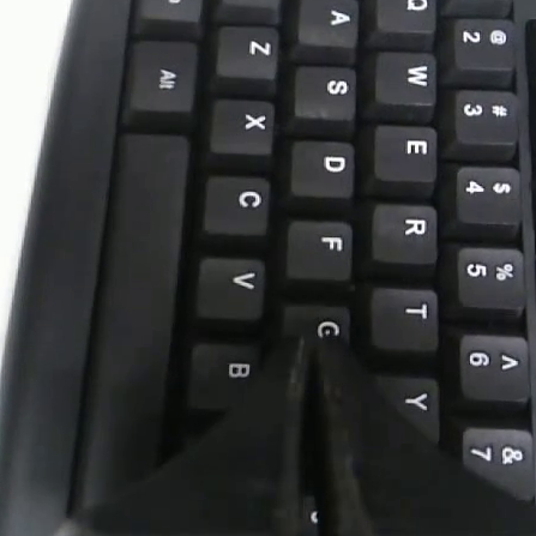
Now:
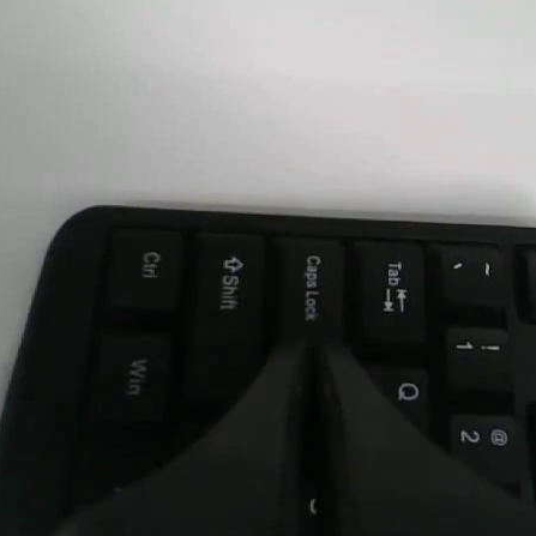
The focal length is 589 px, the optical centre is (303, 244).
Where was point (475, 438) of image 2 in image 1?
[476, 39]
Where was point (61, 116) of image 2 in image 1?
out of view
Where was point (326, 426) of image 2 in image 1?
on the gripper
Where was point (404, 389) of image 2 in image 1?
[414, 1]
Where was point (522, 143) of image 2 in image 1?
out of view
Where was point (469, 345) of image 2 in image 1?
out of view
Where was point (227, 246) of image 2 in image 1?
out of view
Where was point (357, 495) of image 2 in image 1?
on the gripper
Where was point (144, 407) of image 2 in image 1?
[184, 12]
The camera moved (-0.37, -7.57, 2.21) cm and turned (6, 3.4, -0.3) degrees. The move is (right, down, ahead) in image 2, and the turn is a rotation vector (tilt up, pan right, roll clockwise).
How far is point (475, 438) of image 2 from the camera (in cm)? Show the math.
In image 1: (476, 39)
Lens distortion: small
With the camera's turn undone = (476, 39) rotated by (-6, -3.4, 0.3) degrees = (435, 109)
Parallax in y = 109 − 438 = -329 px
Pixels from centre = 109 − 244 = -135 px
Depth = (focal length × move down − pixels from centre × move ahead) ÷ parallax = (589 × (-7.57) − (-135) × 2.21) ÷ (-329) = (-4458.73 − (-298.35)) ÷ (-329) = -4160.38 ÷ (-329) = 12.6 cm
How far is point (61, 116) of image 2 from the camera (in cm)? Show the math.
In image 1: out of view, so can't triangulate
Depth ≈ 16.5 cm
